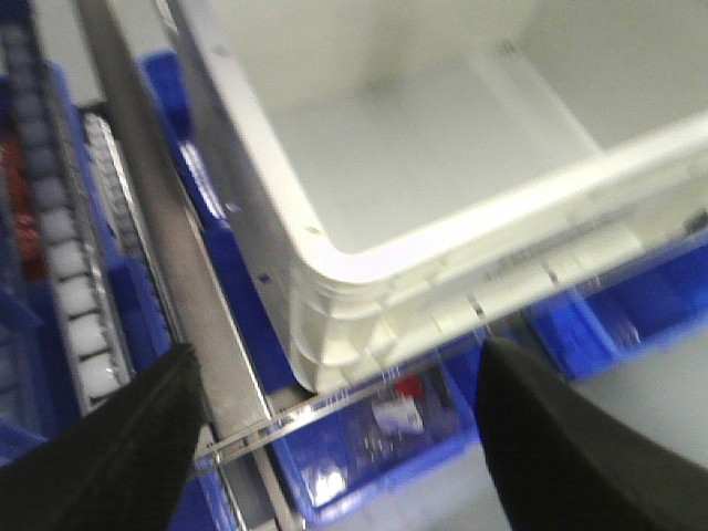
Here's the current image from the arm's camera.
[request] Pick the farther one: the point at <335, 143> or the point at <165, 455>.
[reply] The point at <335, 143>
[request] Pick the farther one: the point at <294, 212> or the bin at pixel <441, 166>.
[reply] The bin at pixel <441, 166>
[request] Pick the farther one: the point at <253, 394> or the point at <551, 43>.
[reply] The point at <551, 43>
